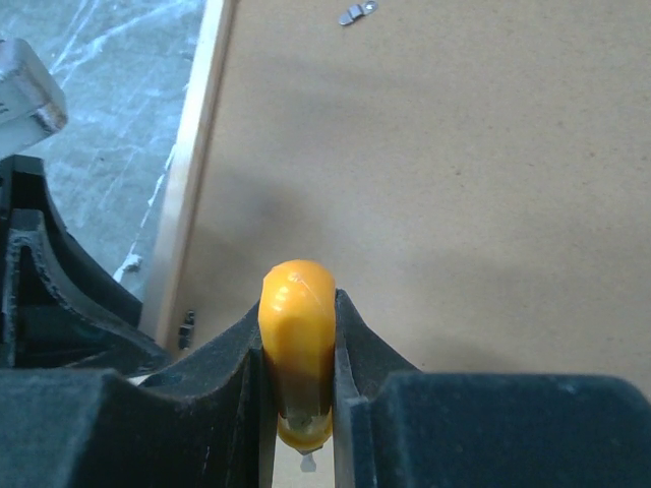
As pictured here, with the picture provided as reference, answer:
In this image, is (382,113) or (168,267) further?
(168,267)

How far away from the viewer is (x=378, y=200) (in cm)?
23.1

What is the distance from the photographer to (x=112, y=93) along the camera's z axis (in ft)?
1.058

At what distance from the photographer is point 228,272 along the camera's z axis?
10.10 inches

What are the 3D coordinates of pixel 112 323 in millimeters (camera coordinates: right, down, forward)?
(-105, 39, 217)

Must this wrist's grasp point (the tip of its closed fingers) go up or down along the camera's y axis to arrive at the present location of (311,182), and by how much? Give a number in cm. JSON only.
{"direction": "up", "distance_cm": 5.2}

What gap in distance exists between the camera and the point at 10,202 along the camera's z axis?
17.5 centimetres

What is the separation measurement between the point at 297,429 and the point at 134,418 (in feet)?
0.269

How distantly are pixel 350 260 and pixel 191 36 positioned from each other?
199 millimetres

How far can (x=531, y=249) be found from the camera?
20.8cm

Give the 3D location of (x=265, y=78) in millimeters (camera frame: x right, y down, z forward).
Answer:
(-36, -101, 267)

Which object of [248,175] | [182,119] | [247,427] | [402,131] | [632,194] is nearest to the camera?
[247,427]

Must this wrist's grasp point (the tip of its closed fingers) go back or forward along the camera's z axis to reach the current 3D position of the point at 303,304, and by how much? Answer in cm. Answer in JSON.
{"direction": "back", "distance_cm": 6.5}

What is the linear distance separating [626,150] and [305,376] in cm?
18.5

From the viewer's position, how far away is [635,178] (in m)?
0.194

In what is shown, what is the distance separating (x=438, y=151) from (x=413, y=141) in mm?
14

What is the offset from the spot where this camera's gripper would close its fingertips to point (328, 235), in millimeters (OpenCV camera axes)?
(7, -23, 90)

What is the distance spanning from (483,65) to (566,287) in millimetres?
116

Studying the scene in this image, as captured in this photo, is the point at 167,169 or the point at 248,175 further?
the point at 167,169

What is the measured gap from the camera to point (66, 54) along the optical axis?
1.137ft

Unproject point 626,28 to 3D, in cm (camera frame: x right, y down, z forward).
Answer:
(14.0, -10.0, 20.3)

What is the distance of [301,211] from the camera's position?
246 mm

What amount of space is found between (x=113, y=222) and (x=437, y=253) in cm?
22.0

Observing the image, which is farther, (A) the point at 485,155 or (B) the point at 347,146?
(B) the point at 347,146

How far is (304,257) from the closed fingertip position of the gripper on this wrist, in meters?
0.094

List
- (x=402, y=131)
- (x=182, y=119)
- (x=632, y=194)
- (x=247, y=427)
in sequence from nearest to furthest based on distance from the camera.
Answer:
1. (x=247, y=427)
2. (x=632, y=194)
3. (x=402, y=131)
4. (x=182, y=119)

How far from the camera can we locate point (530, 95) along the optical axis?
212 mm
